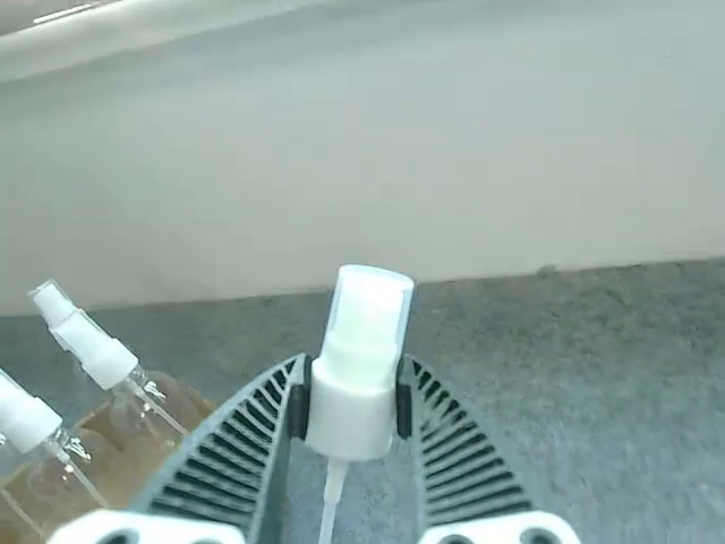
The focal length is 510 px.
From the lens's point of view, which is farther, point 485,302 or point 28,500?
point 485,302

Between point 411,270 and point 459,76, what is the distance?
0.170 metres

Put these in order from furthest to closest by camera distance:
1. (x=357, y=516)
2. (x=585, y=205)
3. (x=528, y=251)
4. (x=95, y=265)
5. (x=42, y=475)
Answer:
(x=95, y=265)
(x=528, y=251)
(x=585, y=205)
(x=357, y=516)
(x=42, y=475)

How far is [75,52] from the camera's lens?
1.182 ft

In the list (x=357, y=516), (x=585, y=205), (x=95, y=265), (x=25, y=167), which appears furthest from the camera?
(x=95, y=265)

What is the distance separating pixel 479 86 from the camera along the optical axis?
35.1cm

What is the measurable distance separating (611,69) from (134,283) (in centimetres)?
47.2

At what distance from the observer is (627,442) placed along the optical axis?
0.293 m

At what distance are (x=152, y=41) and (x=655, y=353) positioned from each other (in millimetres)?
395

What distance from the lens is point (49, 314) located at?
0.305 m

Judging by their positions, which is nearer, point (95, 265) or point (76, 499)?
point (76, 499)

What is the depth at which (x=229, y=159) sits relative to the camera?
42.3 cm

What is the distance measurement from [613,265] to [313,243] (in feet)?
0.826

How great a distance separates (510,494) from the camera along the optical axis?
0.084m

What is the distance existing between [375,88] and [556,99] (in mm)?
125

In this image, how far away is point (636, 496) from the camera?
0.268 m

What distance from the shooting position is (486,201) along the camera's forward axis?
0.401 m

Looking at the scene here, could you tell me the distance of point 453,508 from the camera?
0.268 ft

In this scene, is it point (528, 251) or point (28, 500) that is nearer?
point (28, 500)

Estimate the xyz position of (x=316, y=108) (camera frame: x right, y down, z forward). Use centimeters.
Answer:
(-4.4, -12.3, 38.3)

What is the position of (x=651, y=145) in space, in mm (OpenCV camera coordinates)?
(190, -87, 353)

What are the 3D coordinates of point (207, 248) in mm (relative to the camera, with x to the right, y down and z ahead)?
(-158, -23, 485)

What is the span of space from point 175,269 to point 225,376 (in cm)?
14.5
